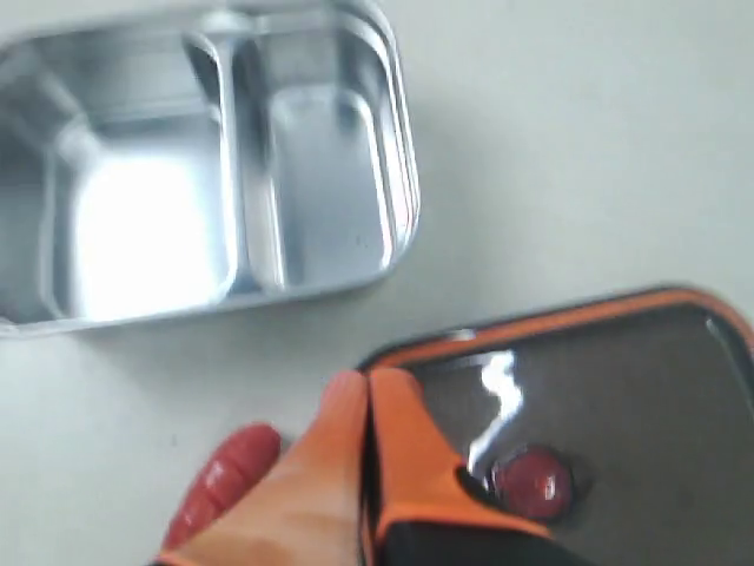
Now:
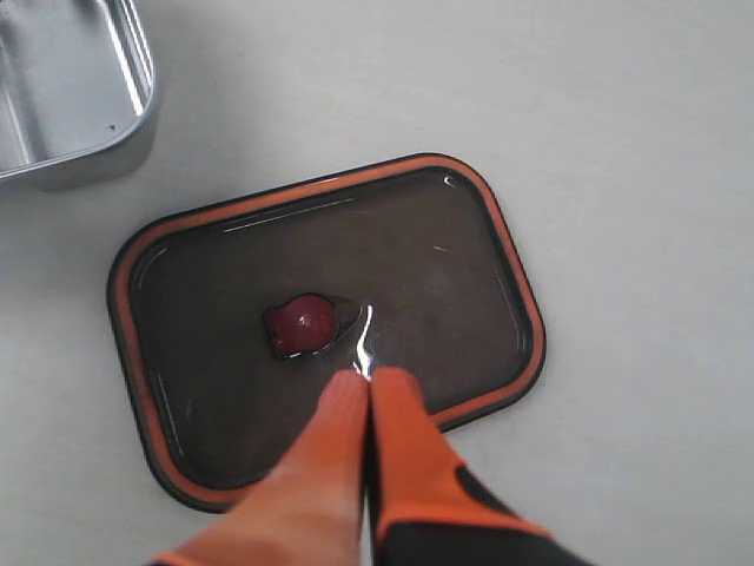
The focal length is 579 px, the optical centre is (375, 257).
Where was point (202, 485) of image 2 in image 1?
out of view
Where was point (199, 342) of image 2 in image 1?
hidden
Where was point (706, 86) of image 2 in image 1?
out of view
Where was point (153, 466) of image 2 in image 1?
out of view
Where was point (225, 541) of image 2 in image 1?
on the gripper
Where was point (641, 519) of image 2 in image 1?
out of view
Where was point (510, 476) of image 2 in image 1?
out of view
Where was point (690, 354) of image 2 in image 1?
out of view
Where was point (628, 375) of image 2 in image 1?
out of view
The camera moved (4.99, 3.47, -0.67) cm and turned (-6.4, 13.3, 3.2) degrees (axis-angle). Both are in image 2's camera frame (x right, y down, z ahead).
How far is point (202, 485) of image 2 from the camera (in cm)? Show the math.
Match in image 1: out of view, so can't triangulate
Depth by eye ≈ 28.2 cm
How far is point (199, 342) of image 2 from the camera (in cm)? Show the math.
Match in image 1: hidden, so can't triangulate
Depth by eye ≈ 30.5 cm
